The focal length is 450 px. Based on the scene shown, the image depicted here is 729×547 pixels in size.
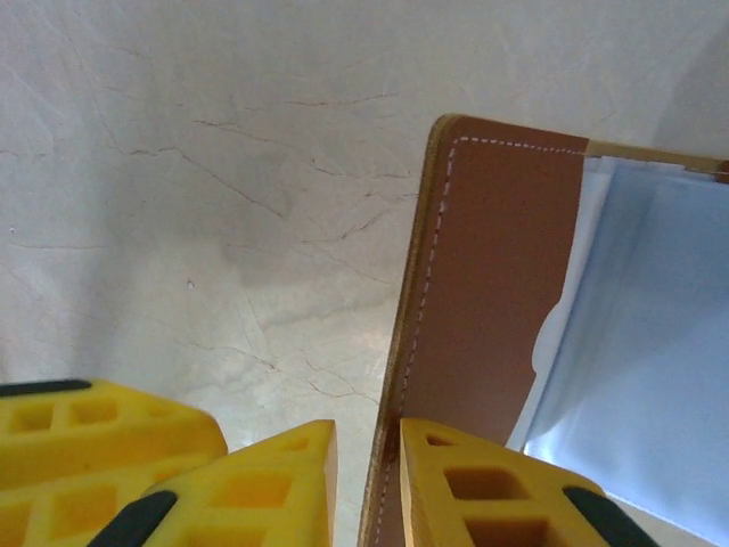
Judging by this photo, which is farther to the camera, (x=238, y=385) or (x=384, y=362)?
(x=238, y=385)

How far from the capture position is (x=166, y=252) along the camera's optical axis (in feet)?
0.682

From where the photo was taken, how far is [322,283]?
0.576 ft

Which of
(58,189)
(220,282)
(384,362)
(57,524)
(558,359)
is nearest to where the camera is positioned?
(57,524)

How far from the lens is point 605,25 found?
0.117 meters

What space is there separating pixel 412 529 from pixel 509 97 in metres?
0.116

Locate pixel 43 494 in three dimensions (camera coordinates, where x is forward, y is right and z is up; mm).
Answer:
(82, -58, -41)

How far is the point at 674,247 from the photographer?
120 mm

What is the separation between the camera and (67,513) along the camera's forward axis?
8.1cm

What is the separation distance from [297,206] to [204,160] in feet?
0.157

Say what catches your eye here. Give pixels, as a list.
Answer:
- wallet [490, 284]

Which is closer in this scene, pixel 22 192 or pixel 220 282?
pixel 220 282

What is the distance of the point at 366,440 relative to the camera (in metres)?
0.186

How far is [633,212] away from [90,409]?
0.498 ft

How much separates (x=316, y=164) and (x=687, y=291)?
0.400 feet

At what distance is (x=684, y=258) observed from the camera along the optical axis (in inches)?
4.70

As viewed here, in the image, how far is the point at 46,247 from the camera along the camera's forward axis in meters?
0.248

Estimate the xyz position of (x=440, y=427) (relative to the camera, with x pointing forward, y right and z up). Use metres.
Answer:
(0.084, 0.015, -0.029)
